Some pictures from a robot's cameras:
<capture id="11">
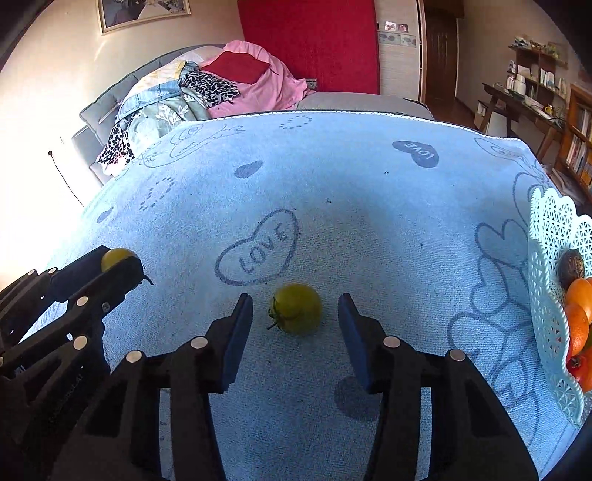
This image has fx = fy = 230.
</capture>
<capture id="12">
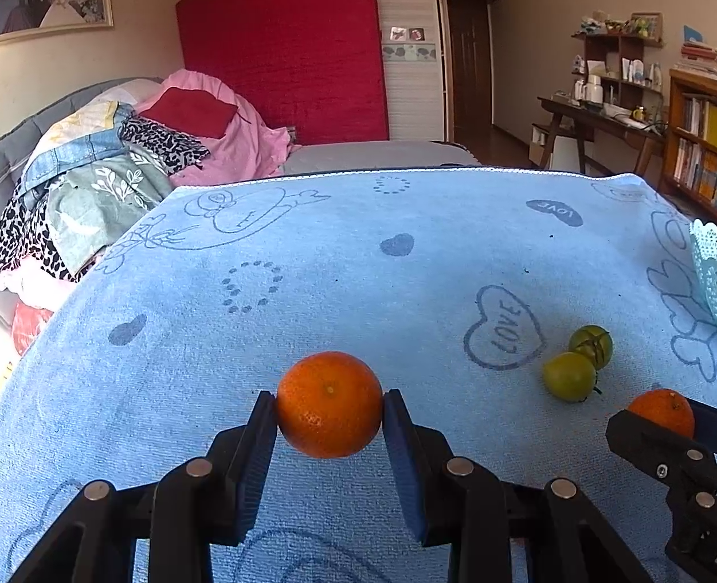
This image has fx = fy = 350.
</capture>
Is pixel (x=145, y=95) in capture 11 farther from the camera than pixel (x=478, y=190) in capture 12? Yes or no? yes
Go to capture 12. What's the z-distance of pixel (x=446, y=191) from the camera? 41.6cm
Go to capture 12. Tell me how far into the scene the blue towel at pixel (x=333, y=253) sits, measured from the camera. 29.9cm
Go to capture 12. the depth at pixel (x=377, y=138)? 282.3cm
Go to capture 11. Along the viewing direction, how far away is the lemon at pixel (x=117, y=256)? 10.9cm
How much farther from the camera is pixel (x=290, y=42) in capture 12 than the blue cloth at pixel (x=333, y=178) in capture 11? 215.2cm
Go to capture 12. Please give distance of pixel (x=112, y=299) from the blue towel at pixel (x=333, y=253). 20.5cm
